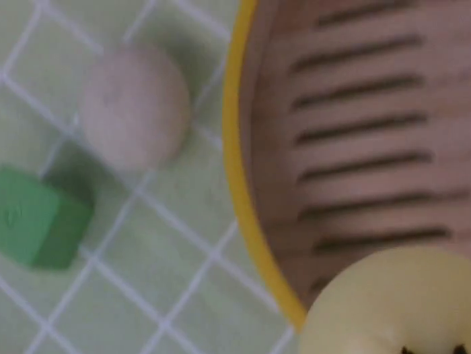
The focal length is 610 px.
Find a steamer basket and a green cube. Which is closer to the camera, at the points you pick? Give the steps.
Steamer basket: pixel (416, 110), depth ≈ 23.7 cm
Green cube: pixel (33, 218), depth ≈ 28.5 cm
Depths: 23.7 < 28.5
Closer: steamer basket
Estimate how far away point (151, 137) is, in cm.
27.8
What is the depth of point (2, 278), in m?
0.331
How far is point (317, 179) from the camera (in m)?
0.251
